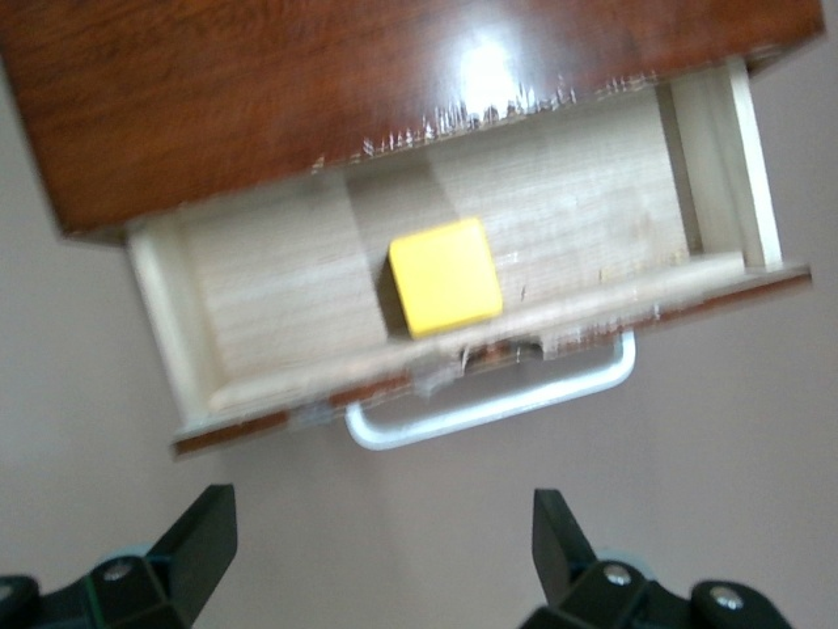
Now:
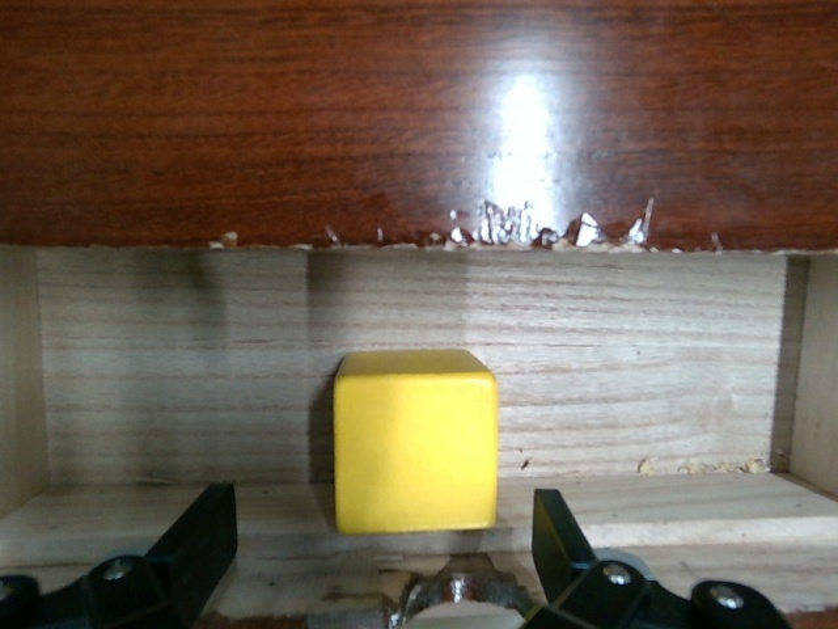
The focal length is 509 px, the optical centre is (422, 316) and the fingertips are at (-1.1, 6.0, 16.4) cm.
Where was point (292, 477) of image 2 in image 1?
[376, 337]
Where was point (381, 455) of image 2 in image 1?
[427, 281]
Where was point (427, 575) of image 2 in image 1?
[472, 345]
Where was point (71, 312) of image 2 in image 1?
[218, 267]
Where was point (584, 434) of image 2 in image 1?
[556, 261]
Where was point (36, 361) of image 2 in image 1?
[205, 303]
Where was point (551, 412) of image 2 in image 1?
[530, 252]
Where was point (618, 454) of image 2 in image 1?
[583, 269]
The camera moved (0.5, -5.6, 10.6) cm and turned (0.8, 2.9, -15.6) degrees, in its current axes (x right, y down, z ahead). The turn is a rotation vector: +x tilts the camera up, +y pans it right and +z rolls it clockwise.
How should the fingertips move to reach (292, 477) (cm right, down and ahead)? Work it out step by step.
Same point in image 1: (376, 337)
Lens distortion: small
Without the rotation = (376, 337) rotated by (-0.8, -2.9, 15.6) degrees = (345, 327)
Shift in y = 327 − 477 = -150 px
Pixels from centre = 327 − 316 = 11 px
Depth = (focal length × move down − pixels from centre × move ahead) ÷ shift = (509 × (-5.6) − 11 × 10.6) ÷ (-150) = (-2850.4 − 116.6) ÷ (-150) = -2967 ÷ (-150) = 19.8 cm
Right of the camera = (x − centre x) × depth ÷ focal length = (292 − 422) × 19.8 ÷ 509 = -5.1 cm
Down from the camera = (y − centre y) × depth ÷ focal length = (477 − 316) × 19.8 ÷ 509 = 6.3 cm
Offset = (right, down, depth) − fingertips = (-5.1, 6.3, 19.8) − (-1.1, 6.0, 16.4) = (-4.0, 0.3, 3.4) cm
Between the fingers? no
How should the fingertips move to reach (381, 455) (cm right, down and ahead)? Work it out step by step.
Same point in image 1: (427, 281)
Lens distortion: small
Without the rotation = (427, 281) rotated by (-0.8, -2.9, 15.6) degrees = (410, 287)
Shift in y = 287 − 455 = -168 px
Pixels from centre = 287 − 316 = -29 px
Depth = (focal length × move down − pixels from centre × move ahead) ÷ shift = (509 × (-5.6) − (-29) × 10.6) ÷ (-168) = (-2850.4 − (-307.4)) ÷ (-168) = -2543 ÷ (-168) = 15.1 cm
Right of the camera = (x − centre x) × depth ÷ focal length = (381 − 422) × 15.1 ÷ 509 = -1.2 cm
Down from the camera = (y − centre y) × depth ÷ focal length = (455 − 316) × 15.1 ÷ 509 = 4.1 cm
Offset = (right, down, depth) − fingertips = (-1.2, 4.1, 15.1) − (-1.1, 6.0, 16.4) = (-0.1, -1.9, -1.3) cm
Between the fingers? no
